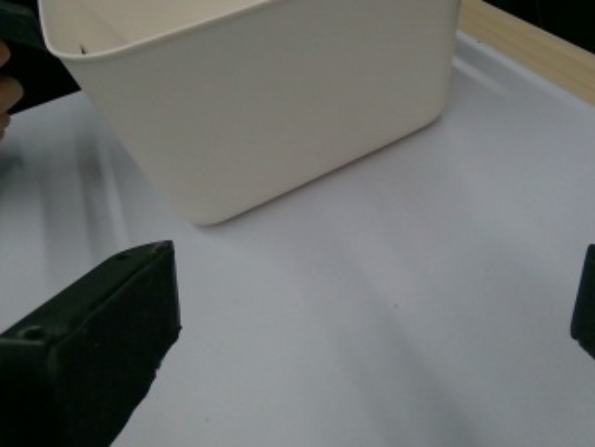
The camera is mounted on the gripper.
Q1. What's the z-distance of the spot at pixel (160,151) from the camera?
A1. Along the camera's viewing axis, the spot at pixel (160,151) is 248 millimetres out.

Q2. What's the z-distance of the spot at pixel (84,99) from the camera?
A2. Along the camera's viewing axis, the spot at pixel (84,99) is 469 millimetres out.

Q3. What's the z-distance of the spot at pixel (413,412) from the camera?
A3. Along the camera's viewing axis, the spot at pixel (413,412) is 208 millimetres out.

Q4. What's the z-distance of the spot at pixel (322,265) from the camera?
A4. Along the camera's viewing axis, the spot at pixel (322,265) is 277 millimetres out.

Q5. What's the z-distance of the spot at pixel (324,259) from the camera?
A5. Along the camera's viewing axis, the spot at pixel (324,259) is 280 millimetres out.

